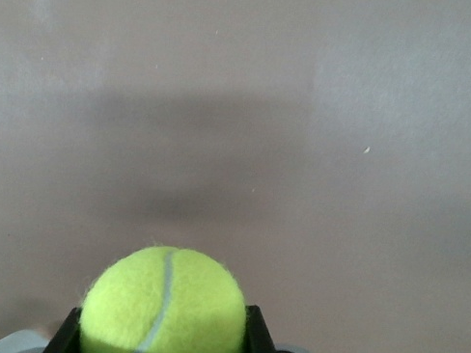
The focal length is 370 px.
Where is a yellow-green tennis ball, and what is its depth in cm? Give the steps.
Location: (163, 314)
Endpoints: (81, 331), (244, 331)
Apparent size = 244 − 81 = 163 px
Physical size ≈ 6.0 cm
Distance from the camera = focal length × physical size / apparent size = 370 × 6.0 / 163 = 13.6 cm
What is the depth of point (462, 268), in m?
0.327
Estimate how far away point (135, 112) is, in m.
0.383
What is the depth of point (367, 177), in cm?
33.4
